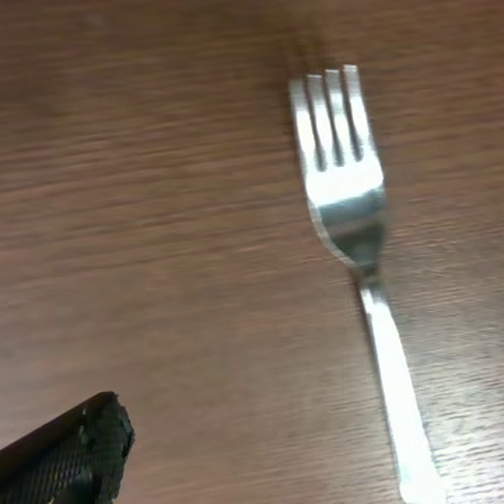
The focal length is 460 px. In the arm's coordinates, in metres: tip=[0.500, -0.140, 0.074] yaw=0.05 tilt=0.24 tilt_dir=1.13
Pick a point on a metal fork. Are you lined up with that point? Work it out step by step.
Metal fork: pixel (336, 144)
Going straight down, the gripper lands at: (295, 294)
Offset right in the image ≈ 0.016 m
Offset up in the image ≈ 0.056 m
Image right, in the arm's axes = (cos(yaw), sin(yaw)) = (cos(0.05), sin(0.05)) = (0.999, 0.050)
Image up, in the arm's axes = (-sin(yaw), cos(yaw)) = (-0.050, 0.999)
Move = offset right · image right + offset up · image up = 0.016 · (0.999, 0.050) + 0.056 · (-0.050, 0.999) = (0.013, 0.057) m
Goal = tip + move = (0.500, -0.140) + (0.013, 0.057) = (0.513, -0.083) m
Length of the move = √(0.013² + 0.057²) = 0.058 m
Lined up (within 0.02 m)? 0.058 ≥ 0.02, so no
